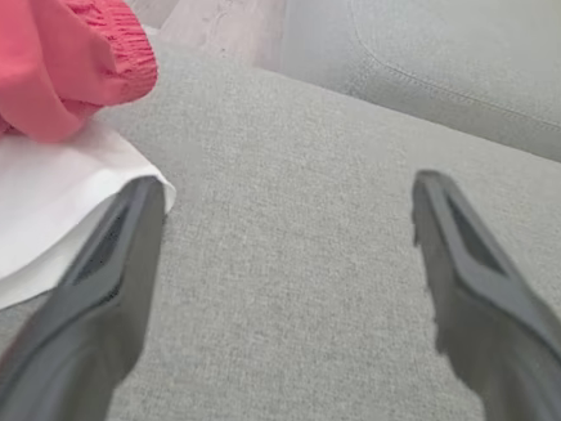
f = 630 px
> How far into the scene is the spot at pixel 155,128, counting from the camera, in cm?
35.5 cm
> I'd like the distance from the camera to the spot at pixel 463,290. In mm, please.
81 mm
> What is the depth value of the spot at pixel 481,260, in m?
0.087 m
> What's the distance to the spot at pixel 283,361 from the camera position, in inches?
10.3 in
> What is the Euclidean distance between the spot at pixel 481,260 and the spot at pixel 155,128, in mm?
291 mm
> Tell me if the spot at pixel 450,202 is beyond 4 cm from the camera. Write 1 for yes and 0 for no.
1
